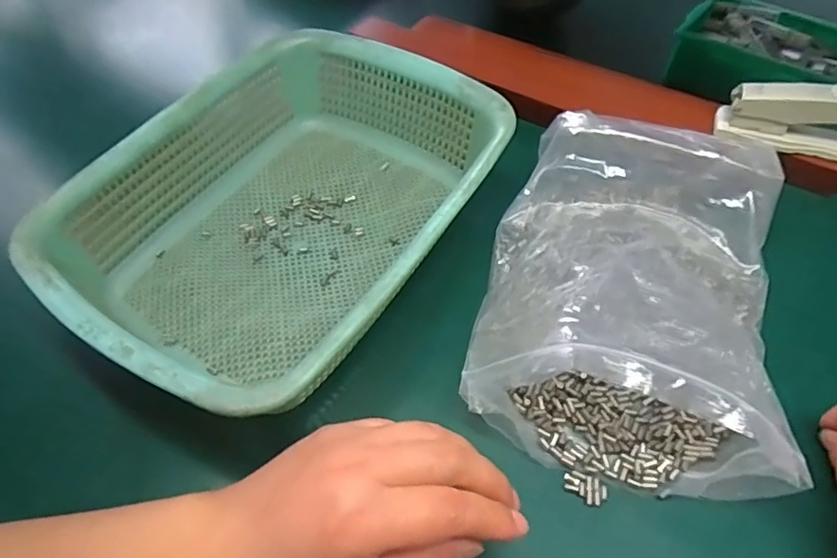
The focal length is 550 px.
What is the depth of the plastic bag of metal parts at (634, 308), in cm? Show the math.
Edge pixels: (595, 114), (595, 505)
Physical size ≈ 24.5 cm
Size in pixels = 505 − 114 = 391 px
Distance = focal length × physical size / size in pixels = 550 × 24.5 / 391 = 34.5 cm
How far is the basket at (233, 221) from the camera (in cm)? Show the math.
Edge pixels: (399, 48), (129, 372)
Physical size ≈ 29.0 cm
Size in pixels = √((399 − 129)² + (372 − 48)²) = 422 px
Distance = focal length × physical size / size in pixels = 550 × 29.0 / 422 = 37.8 cm
